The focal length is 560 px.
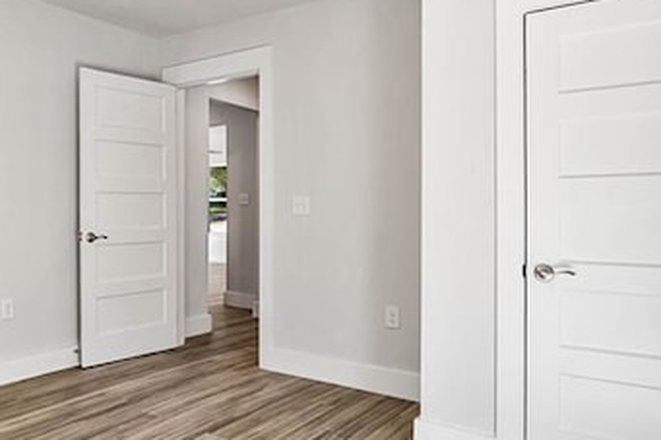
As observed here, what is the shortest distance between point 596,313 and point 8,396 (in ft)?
10.2

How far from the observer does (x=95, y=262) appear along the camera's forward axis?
12.6 ft

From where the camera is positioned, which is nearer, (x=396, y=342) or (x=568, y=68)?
(x=568, y=68)

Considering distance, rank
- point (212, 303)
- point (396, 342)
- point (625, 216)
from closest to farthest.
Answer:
point (625, 216), point (396, 342), point (212, 303)

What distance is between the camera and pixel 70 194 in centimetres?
383

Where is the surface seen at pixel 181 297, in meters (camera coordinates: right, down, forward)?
(-1.28, 0.66, 4.61)

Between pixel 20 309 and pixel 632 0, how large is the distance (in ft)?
12.0

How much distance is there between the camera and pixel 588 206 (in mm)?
2497

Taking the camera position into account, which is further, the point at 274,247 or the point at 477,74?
the point at 274,247

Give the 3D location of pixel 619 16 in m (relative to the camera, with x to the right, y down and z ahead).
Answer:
(1.09, -0.79, 2.45)

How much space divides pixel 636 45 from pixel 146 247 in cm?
332

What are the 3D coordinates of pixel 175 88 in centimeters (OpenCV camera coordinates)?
(-130, -110, 450)

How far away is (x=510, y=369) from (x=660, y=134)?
1.09 metres

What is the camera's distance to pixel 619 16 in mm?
2450

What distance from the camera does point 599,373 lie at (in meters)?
2.49

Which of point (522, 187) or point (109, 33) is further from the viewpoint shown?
point (109, 33)

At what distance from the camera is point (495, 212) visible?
267 cm

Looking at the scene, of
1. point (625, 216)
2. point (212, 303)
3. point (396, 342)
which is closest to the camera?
point (625, 216)

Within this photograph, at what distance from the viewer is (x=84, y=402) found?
308 centimetres

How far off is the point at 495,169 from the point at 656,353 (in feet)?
3.00

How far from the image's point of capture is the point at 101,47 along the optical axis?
408 cm

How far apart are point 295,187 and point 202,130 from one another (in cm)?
152

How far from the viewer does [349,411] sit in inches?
129
